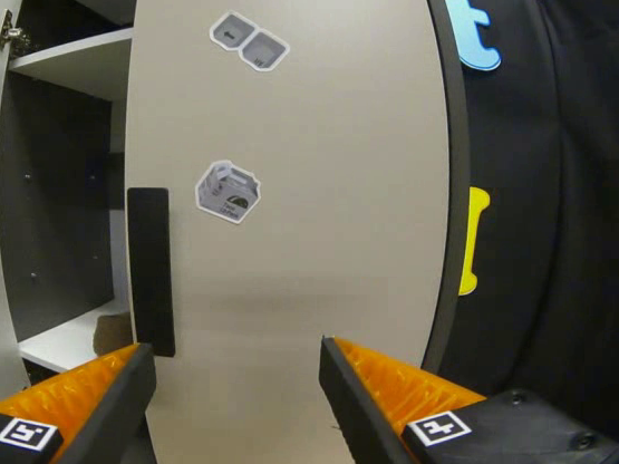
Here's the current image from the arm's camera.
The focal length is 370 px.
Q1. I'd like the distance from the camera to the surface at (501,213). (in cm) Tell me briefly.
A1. Roughly 85.6 centimetres.

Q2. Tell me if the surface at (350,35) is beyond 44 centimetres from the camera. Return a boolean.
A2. False

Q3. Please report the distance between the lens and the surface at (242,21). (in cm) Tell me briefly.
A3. Estimated at 21.6 centimetres.

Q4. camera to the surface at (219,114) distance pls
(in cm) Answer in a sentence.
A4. The depth is 22.9 centimetres.

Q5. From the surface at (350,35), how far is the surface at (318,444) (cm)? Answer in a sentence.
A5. I'd say 39.9 centimetres.

